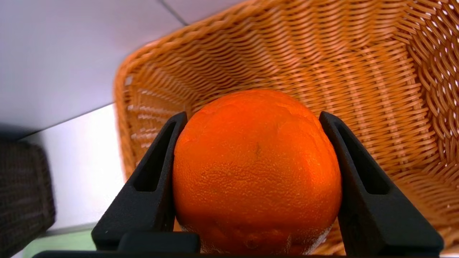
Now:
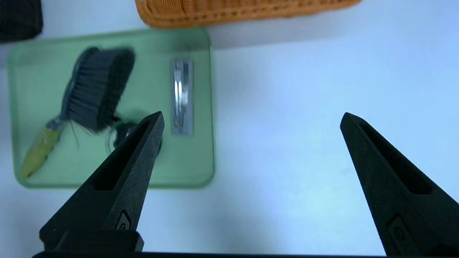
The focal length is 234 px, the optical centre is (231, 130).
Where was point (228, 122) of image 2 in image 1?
out of view
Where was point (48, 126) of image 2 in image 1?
out of view
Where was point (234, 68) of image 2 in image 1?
out of view
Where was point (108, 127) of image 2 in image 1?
out of view
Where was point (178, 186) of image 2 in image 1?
out of view
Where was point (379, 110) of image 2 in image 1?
out of view
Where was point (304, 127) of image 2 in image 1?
out of view
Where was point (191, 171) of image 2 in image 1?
out of view
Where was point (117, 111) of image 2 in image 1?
out of view
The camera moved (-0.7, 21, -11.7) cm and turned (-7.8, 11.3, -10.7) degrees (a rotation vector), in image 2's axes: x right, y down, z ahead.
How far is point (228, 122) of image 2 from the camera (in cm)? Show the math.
Same point in image 1: out of view, so can't triangulate
Depth by eye: about 38.1 cm
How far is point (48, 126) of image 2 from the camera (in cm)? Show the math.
Same point in image 1: out of view, so can't triangulate
Depth by eye: about 39.1 cm
